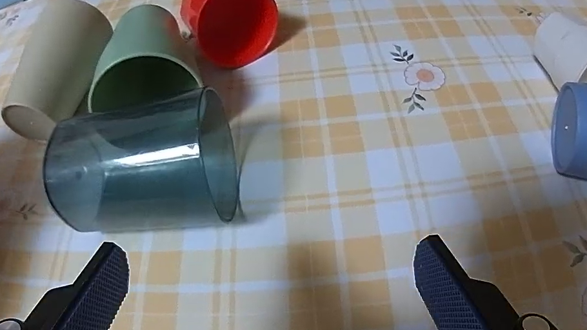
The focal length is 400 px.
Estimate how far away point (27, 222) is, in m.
0.235
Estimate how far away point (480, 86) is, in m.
0.252
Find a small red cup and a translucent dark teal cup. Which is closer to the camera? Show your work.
Small red cup: at (233, 19), depth ≈ 29.0 cm
Translucent dark teal cup: at (157, 164), depth ≈ 17.4 cm
Comparison: 17.4 < 29.0
Answer: translucent dark teal cup
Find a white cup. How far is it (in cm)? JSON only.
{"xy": [569, 51], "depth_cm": 20.1}
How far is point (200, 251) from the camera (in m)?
0.207
